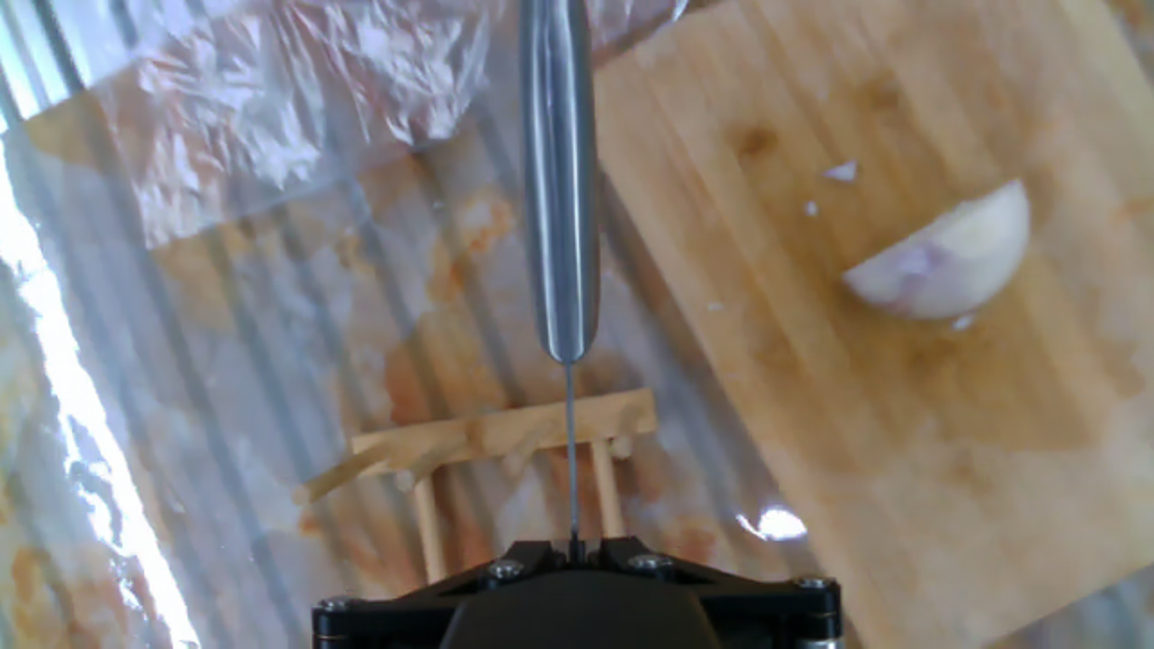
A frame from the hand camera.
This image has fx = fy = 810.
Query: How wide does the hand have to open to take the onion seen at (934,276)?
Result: Approx. 43 mm.
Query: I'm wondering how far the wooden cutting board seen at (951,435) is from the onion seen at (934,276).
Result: Approx. 83 mm.
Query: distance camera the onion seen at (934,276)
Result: Approx. 359 mm.
